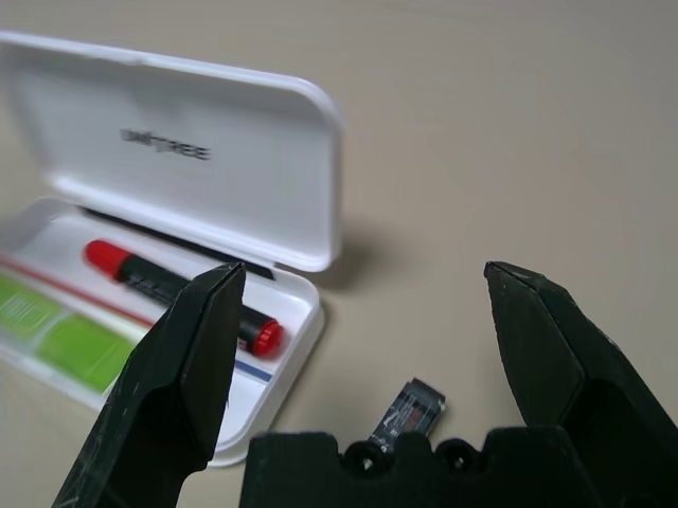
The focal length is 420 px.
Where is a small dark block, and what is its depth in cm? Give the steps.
Location: (408, 414)
Edge pixels: (390, 406), (428, 433)
Span in pixels = sqrt((428 - 390)**2 + (433 - 406)**2) = 47 px
True span ~ 1.6 cm
Depth = focal length * true span / span in pixels = 420 * 1.6 / 47 = 14.3 cm
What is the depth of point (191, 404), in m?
0.080
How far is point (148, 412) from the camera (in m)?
0.073
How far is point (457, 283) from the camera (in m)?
0.207
